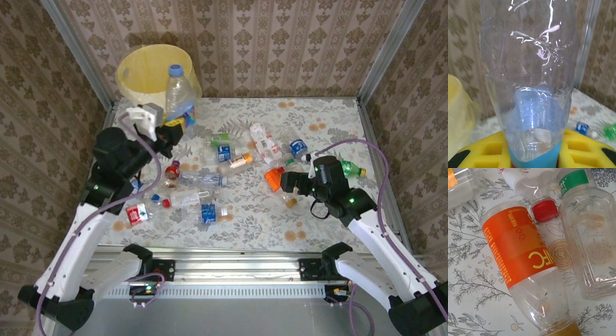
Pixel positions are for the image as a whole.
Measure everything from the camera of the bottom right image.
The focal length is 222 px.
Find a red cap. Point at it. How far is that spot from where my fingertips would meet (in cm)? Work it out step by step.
Where the fingertips would meet: pixel (518, 318), depth ~ 9.3 cm
Red cap: pixel (547, 210), depth ~ 26.4 cm
Ahead = object depth - fingertip depth = 26.4 - 9.3 = 17.1 cm
Right of the fingertips ~ 3.6 cm
Down from the fingertips ~ -6.4 cm
Total distance = sqrt(ahead**2 + right**2 + down**2) = sqrt(17.1**2 + 3.6**2 + (-6.4)**2) = 18.6 cm
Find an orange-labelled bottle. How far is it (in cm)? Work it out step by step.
Location: (523, 262)
Edges: (508, 288), (555, 265)
Span in pixels = sqrt((555 - 508)**2 + (288 - 265)**2) = 52 px
True span ~ 5.3 cm
Depth = focal length * true span / span in pixels = 222 * 5.3 / 52 = 22.6 cm
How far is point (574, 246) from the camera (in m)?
0.214
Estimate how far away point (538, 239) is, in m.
0.229
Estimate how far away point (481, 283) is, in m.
0.285
